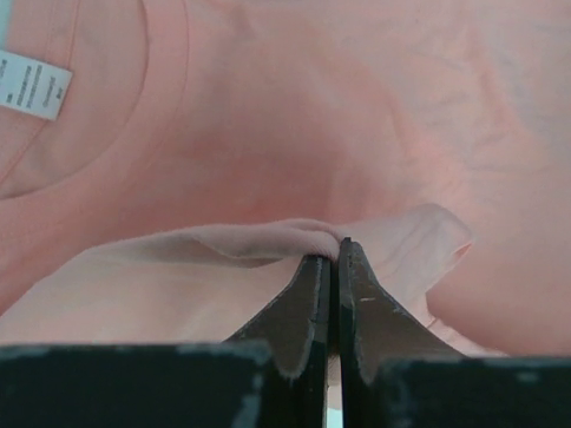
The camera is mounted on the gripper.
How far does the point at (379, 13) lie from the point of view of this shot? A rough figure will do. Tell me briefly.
It's roughly 31 cm from the lens.

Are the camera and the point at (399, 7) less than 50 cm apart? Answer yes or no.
yes

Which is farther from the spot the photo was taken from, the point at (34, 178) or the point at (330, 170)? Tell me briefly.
The point at (330, 170) lies farther out.

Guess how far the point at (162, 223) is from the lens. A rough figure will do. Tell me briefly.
Roughly 28 cm.

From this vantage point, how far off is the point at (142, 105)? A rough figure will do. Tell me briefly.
The camera is 27 cm from the point at (142, 105).

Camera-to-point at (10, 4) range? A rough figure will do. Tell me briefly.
The depth is 25 cm.

